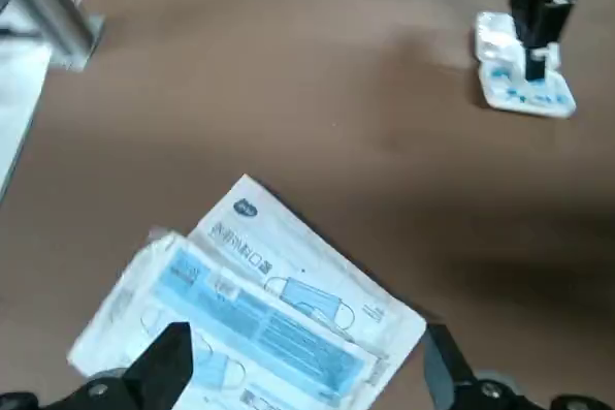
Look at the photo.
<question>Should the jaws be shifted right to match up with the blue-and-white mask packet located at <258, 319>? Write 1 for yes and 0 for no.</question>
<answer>0</answer>
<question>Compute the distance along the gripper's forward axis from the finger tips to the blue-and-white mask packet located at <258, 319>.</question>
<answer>0.203 m.</answer>
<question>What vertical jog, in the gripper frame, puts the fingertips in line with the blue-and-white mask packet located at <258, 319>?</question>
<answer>Down by 0.086 m.</answer>
